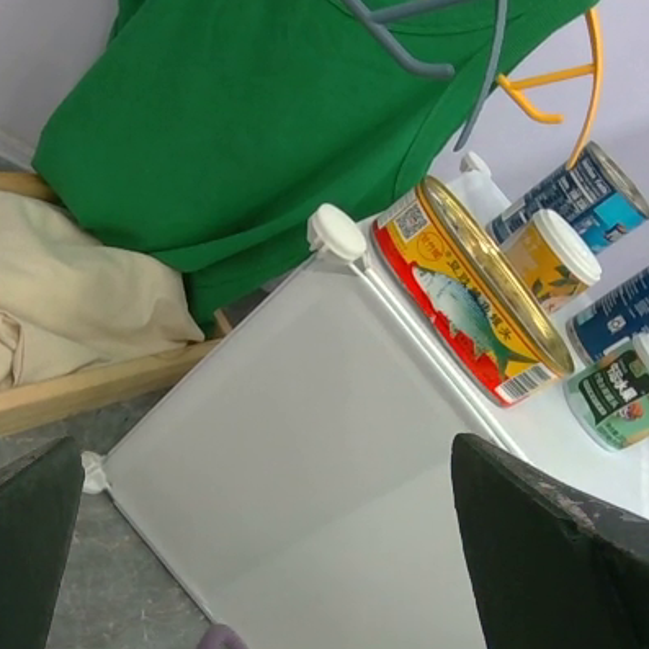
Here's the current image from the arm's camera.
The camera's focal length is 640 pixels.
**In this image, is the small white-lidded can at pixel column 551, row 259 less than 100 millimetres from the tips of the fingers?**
No

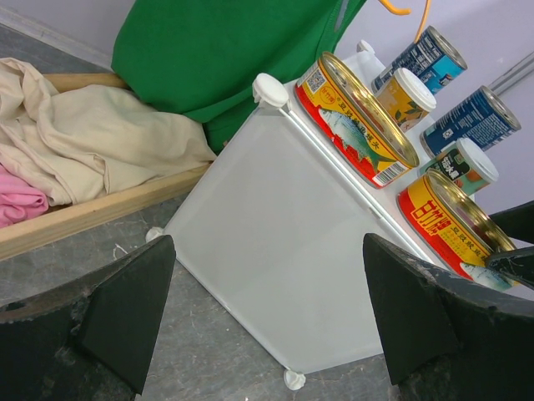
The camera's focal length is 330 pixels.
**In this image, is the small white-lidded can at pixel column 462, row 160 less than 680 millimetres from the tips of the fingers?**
Yes

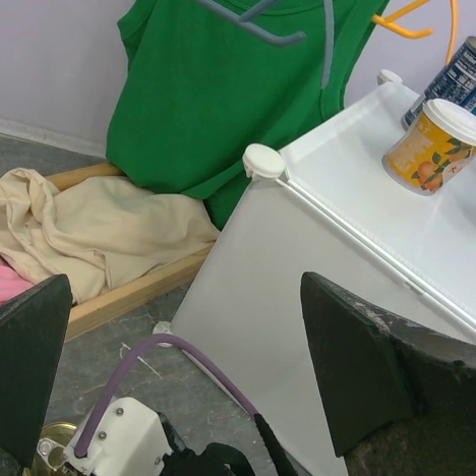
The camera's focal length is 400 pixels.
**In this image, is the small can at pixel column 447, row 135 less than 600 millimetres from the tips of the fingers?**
Yes

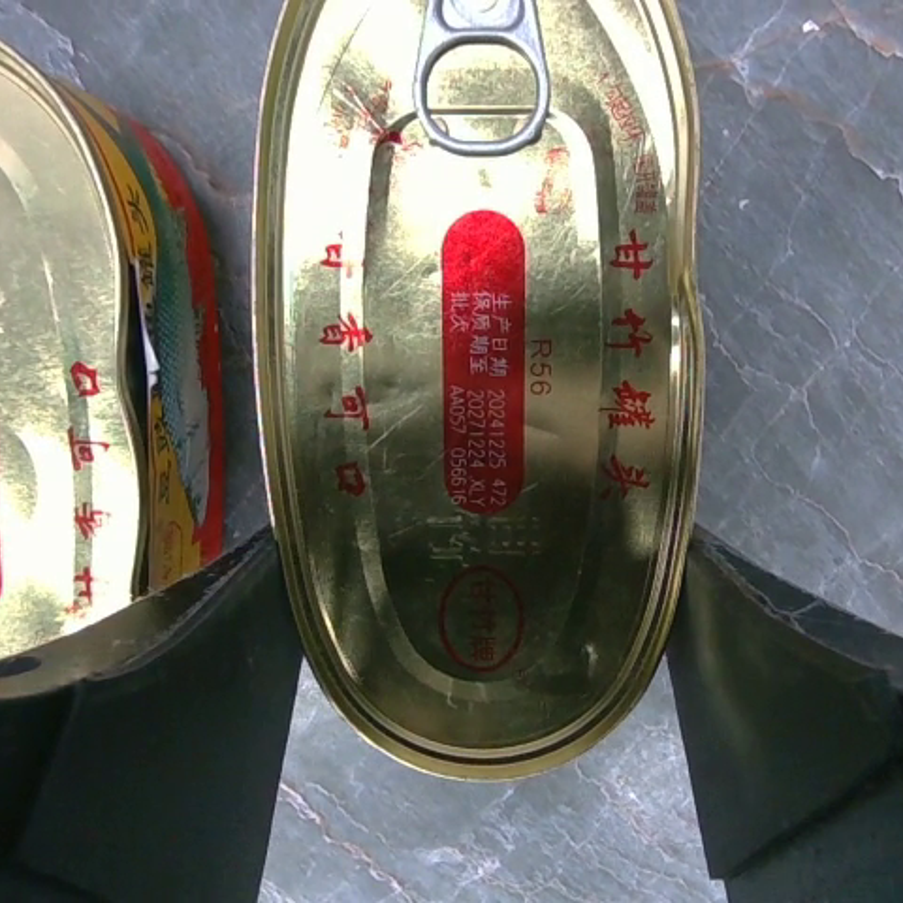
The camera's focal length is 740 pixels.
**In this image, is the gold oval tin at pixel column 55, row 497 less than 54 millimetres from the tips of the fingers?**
No

